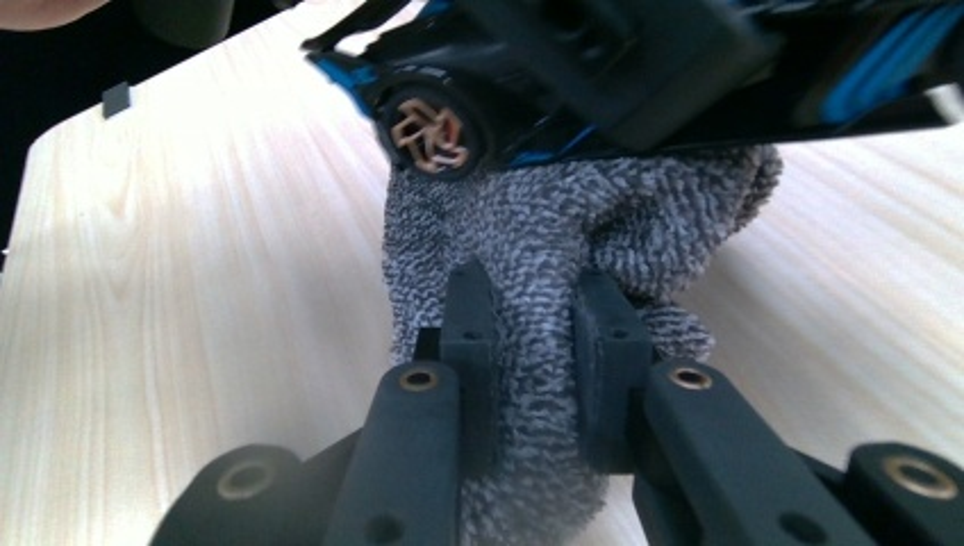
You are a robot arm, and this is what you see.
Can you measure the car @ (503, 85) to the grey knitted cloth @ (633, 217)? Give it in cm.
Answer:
3 centimeters
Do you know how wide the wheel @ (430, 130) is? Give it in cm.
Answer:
2 centimeters
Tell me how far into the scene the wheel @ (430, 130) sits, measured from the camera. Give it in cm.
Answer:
10 centimeters
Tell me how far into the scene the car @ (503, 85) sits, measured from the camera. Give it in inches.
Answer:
3 inches
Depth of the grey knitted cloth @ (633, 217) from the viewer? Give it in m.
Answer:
0.09 meters
